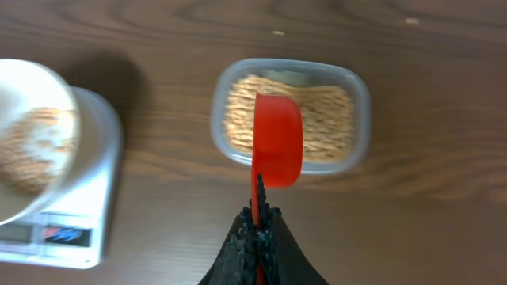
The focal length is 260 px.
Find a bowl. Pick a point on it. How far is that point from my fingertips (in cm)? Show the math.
Where the fingertips would meet: at (250, 235), depth ≈ 9.5 cm
Bowl: at (40, 112), depth ≈ 31.4 cm
Ahead = object depth - fingertip depth = 31.4 - 9.5 = 21.9 cm
Right of the fingertips ≈ -26.0 cm
Down from the fingertips ≈ -7.1 cm
Straight-line distance = √(ahead² + right² + down²) = √(21.9² + (-26.0)² + (-7.1)²) = 34.7 cm
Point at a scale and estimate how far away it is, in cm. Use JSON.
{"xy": [55, 237], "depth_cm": 30.8}
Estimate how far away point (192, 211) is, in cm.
32.5
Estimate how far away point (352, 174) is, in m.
0.327
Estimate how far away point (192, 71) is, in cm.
36.3
